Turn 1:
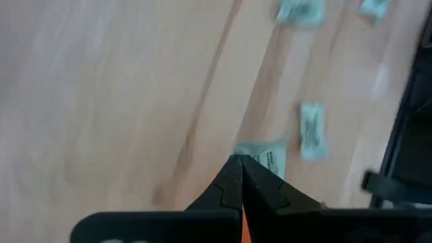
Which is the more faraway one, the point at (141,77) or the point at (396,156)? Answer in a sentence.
That would be the point at (396,156).
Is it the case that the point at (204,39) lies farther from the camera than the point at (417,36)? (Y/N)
N.
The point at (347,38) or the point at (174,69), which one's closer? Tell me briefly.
The point at (174,69), by the look of it.
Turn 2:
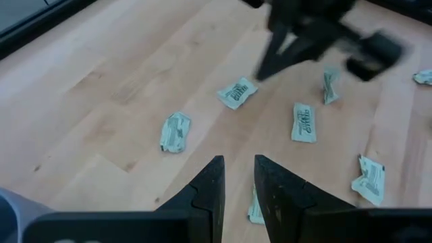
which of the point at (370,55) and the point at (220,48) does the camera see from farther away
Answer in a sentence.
I'd go with the point at (220,48).
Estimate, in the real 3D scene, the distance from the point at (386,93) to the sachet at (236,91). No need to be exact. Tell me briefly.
About 23 centimeters apart.
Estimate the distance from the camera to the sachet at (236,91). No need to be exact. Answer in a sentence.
The camera is 31 centimeters from the sachet at (236,91).
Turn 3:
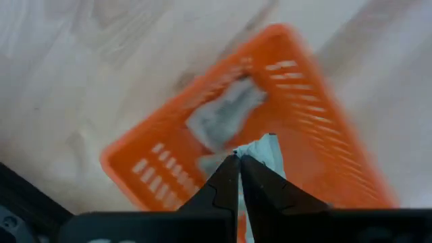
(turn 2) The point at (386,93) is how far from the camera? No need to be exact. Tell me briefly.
Maybe 33 centimeters.
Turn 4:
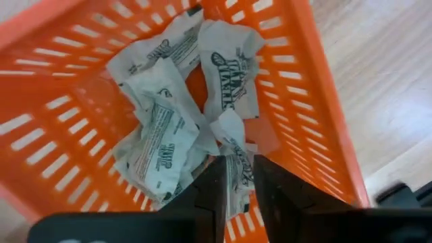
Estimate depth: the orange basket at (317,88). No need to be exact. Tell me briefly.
Around 7 centimeters.
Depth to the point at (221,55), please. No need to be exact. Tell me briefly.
Maybe 9 centimeters.
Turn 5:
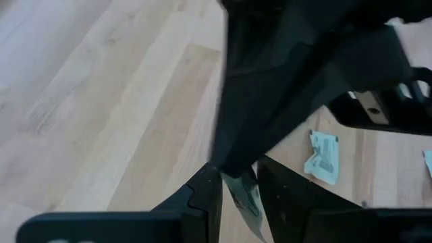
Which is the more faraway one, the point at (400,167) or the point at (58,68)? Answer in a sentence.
The more distant is the point at (58,68).
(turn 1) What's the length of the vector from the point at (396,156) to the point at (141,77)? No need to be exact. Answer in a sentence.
I get 30 centimeters.
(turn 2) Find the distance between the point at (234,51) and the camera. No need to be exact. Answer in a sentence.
It's roughly 35 centimeters from the lens.
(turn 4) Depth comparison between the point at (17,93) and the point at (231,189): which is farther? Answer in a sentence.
The point at (231,189) is further away.
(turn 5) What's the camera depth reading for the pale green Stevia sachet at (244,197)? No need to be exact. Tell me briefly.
About 9 centimeters from the camera.
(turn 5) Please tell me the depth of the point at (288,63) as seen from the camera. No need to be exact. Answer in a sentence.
Its depth is about 7 centimeters.
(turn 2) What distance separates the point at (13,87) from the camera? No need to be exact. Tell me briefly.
About 28 centimeters.
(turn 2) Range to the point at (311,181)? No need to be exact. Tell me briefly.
Roughly 26 centimeters.
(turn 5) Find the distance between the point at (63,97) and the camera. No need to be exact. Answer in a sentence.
The point at (63,97) sits about 26 centimeters away.
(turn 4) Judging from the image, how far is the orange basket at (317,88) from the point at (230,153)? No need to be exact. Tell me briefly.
Around 6 centimeters.
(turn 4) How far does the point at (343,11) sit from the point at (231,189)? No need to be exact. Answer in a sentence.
They're about 12 centimeters apart.
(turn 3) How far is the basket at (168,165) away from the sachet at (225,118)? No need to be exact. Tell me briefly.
Close to 5 centimeters.
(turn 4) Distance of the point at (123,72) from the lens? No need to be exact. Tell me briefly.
Roughly 10 centimeters.
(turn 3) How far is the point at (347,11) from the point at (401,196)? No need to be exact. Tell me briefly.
Best guess: 14 centimeters.
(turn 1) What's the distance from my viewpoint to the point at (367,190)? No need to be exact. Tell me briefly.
Depth: 24 centimeters.
